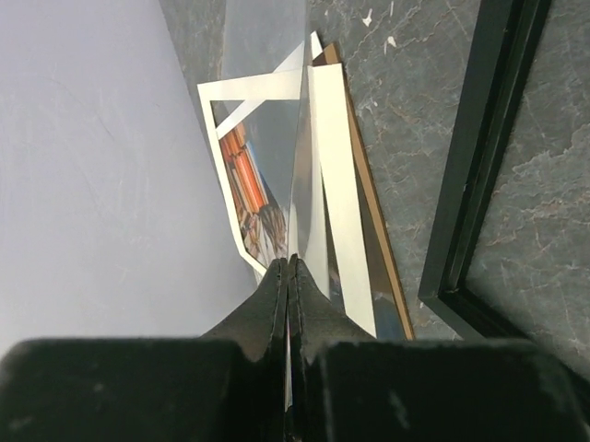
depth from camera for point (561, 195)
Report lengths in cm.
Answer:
17.6 cm.
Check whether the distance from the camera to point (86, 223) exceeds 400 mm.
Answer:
Yes
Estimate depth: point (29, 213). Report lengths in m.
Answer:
Roughly 0.660 m.
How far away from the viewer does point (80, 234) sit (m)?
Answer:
The camera is 0.693 m from point (80, 234).
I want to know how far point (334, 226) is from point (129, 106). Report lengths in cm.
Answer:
Somewhere around 52.5 cm.
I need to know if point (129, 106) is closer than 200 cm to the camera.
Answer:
Yes
